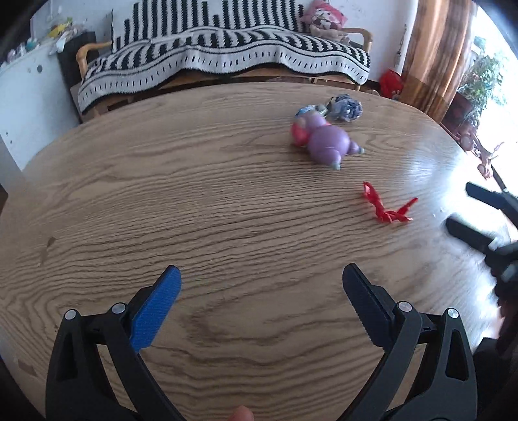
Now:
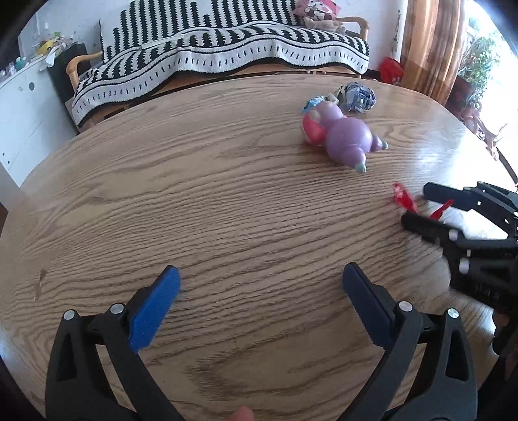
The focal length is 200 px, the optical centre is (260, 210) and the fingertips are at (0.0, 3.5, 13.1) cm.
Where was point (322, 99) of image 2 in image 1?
[311, 108]
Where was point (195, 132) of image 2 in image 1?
[198, 128]
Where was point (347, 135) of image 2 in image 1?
[326, 139]
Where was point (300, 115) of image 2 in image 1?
[292, 120]
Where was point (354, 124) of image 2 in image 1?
[333, 131]
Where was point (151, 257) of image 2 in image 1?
[159, 225]
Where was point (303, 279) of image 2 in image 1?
[280, 247]
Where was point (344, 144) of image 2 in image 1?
[322, 146]
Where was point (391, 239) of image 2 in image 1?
[359, 225]
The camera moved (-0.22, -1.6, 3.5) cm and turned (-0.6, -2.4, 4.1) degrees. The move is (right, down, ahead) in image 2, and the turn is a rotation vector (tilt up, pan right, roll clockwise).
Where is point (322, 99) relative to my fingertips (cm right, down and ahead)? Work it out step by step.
Same point in image 1: (311, 108)
Lens distortion: too large to triangulate
Depth ≈ 20.4 cm
Right of the camera ≈ 7.4 cm
Down from the camera ≈ -13.1 cm
From the fingertips = (right, down, depth) − fingertips = (7.4, -13.1, 20.4) − (0.0, 3.5, 13.1) = (7.4, -16.6, 7.3) cm
If I closed now, would that point be between the fingertips? no
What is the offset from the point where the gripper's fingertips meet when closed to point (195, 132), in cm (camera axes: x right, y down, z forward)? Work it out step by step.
Same point in image 1: (198, 128)
Lens distortion: small
With the camera's turn undone = (198, 128) rotated by (0.6, 2.4, -4.1) degrees = (201, 131)
Disparity in x = 201 − 195 = 6 px, too small to triangulate
Depth ≈ 19.6 cm
Right of the camera ≈ -6.9 cm
Down from the camera ≈ -8.4 cm
From the fingertips = (right, down, depth) − fingertips = (-6.9, -8.4, 19.6) − (0.0, 3.5, 13.1) = (-6.9, -11.9, 6.5) cm
If I closed now, would that point be between the fingertips? no
